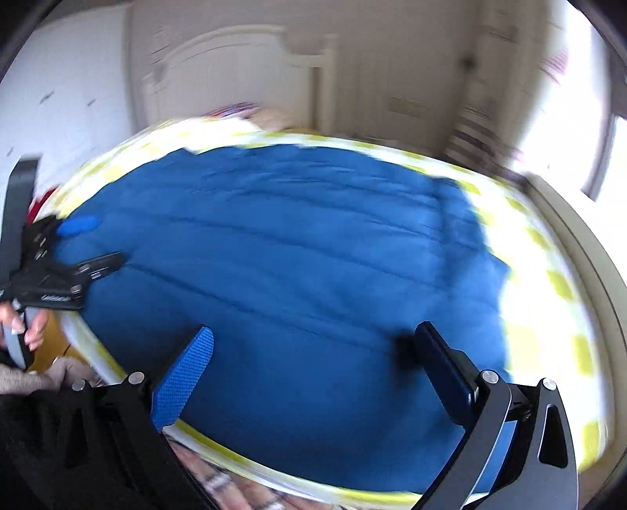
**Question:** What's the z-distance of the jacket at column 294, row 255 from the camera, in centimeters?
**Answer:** From the lens, the jacket at column 294, row 255 is about 14.8 cm away.

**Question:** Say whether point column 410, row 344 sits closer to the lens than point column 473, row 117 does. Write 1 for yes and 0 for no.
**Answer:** 1

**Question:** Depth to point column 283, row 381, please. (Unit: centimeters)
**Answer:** The z-distance from the camera to point column 283, row 381 is 10.0 cm.

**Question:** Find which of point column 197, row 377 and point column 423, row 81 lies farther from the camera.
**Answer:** Between point column 423, row 81 and point column 197, row 377, the one that lies farther from the camera is point column 423, row 81.

